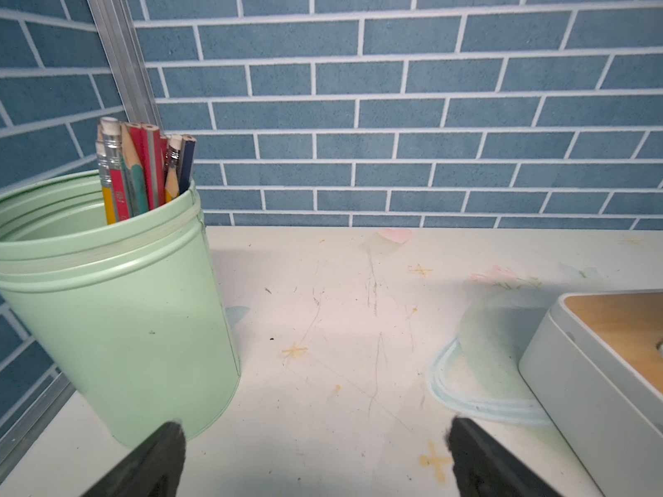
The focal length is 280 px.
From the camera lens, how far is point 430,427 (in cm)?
20.2

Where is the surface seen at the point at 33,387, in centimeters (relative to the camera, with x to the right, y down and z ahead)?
(-30.8, 13.3, 26.2)

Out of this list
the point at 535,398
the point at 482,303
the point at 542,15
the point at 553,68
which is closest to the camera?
the point at 535,398

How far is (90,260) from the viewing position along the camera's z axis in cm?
11.5

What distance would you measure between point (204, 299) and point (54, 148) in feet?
0.997

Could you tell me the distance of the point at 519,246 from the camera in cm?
41.3

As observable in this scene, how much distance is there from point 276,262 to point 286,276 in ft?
0.111

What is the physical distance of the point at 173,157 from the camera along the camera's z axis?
0.480 ft

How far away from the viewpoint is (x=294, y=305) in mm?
306

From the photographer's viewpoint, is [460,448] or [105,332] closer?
[460,448]

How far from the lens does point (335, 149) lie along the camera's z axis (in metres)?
0.447

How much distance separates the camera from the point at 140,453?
0.075 metres

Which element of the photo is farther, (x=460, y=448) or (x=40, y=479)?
(x=40, y=479)

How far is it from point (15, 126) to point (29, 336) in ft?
0.646

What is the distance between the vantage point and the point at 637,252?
0.407 metres

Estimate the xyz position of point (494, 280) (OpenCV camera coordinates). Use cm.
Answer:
(19.6, 3.8, 34.7)

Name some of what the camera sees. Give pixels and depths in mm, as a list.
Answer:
- green cup (122,322): 133 mm
- white tissue box (596,388): 177 mm

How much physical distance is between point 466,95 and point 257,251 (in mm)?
354
